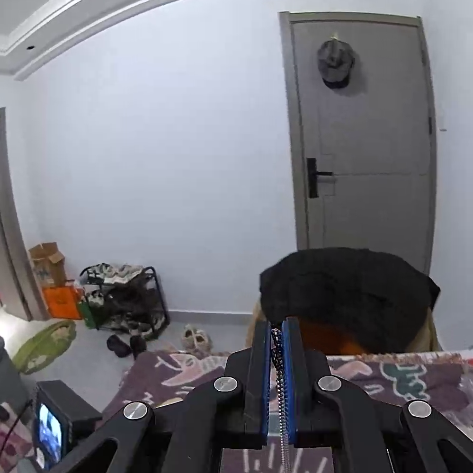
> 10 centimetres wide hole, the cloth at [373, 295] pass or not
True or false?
false
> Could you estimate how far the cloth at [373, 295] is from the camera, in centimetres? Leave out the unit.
73.2
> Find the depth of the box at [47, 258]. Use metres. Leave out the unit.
1.982
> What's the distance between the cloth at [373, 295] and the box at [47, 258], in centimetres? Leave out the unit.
256.7
